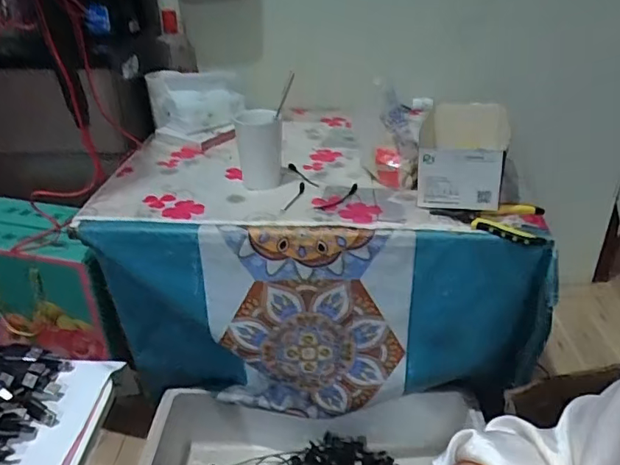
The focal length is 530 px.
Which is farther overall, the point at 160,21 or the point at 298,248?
the point at 160,21

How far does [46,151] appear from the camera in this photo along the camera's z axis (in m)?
1.001

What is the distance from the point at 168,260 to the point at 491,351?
0.541 m

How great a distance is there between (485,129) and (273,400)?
0.662 m

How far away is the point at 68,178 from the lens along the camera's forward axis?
1016mm

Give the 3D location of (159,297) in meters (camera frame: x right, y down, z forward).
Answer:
(-0.242, 0.105, 0.849)

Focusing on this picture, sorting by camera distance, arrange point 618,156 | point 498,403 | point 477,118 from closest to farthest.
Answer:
point 498,403, point 477,118, point 618,156

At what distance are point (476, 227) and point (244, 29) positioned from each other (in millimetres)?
686

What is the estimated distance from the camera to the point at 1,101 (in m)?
0.968

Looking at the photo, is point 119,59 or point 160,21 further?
point 160,21

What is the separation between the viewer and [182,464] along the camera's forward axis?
3.365 ft

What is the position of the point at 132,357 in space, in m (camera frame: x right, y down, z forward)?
(-0.316, 0.224, 0.941)

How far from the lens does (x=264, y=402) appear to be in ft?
3.111

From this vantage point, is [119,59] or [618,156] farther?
[618,156]

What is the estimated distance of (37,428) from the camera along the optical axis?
0.493 metres

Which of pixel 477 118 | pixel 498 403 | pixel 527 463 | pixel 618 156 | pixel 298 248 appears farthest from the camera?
pixel 618 156

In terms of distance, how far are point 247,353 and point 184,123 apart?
0.477 m

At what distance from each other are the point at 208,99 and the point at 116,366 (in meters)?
0.654

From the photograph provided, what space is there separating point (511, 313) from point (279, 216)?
0.396 metres

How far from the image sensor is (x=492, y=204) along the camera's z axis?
79.2 cm

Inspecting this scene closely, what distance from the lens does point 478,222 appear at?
0.782 metres

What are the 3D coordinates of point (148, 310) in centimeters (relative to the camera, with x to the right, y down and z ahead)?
(-26.8, 12.9, 87.4)

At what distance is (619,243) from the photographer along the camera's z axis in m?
1.626
